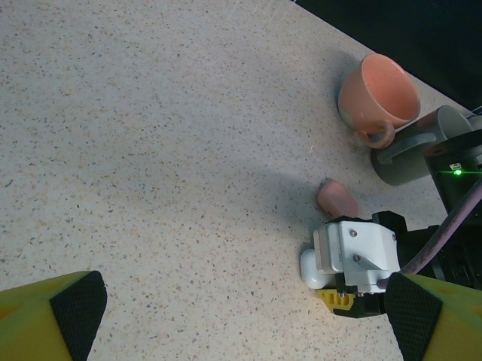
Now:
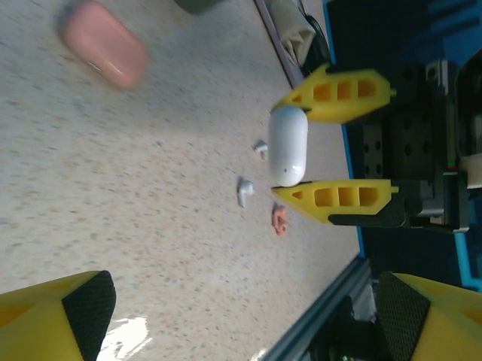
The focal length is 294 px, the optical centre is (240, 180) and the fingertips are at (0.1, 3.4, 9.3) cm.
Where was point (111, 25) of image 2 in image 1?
[342, 192]
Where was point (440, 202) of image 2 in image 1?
out of view
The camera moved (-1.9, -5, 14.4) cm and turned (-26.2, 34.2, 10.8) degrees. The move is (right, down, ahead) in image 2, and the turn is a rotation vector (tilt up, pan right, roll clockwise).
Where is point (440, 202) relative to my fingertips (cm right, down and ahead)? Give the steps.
Same point in image 1: out of view, so can't triangulate
Depth ≈ 15.4 cm
Right of the camera = (x - centre x) × depth / focal length = (440 - 240) × 15.4 / 294 = 10.5 cm
Down from the camera = (y - centre y) × depth / focal length = (202 - 180) × 15.4 / 294 = 1.2 cm
Offset = (right, down, depth) - fingertips = (10.5, 1.2, 15.4) - (0.1, 3.4, 9.3) = (10.4, -2.2, 6.1) cm
If I closed now, would that point be between the fingertips? no
